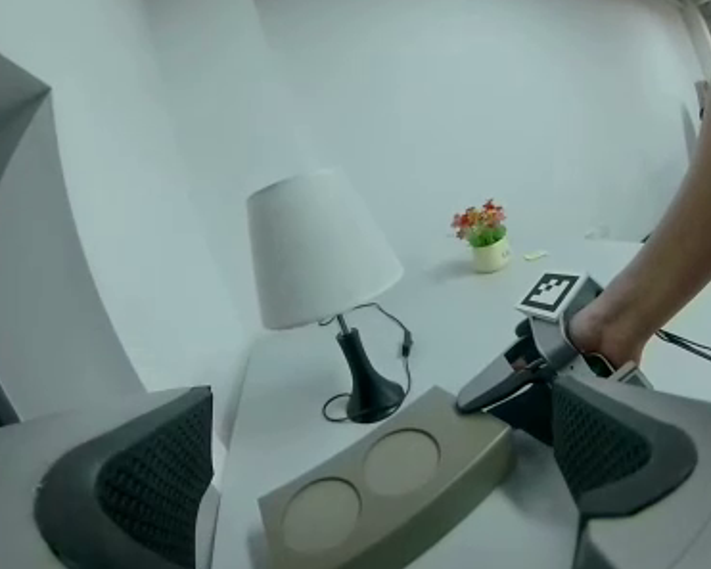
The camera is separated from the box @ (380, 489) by 24.7cm.
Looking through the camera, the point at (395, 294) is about 90.1cm away.
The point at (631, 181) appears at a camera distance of 137.2cm.
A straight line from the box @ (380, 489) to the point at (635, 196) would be 231.4cm long.
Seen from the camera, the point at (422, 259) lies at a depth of 116.0cm.
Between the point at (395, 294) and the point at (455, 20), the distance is 137.1cm.
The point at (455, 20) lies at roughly 101.2cm from the camera.
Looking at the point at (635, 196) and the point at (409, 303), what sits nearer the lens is the point at (409, 303).
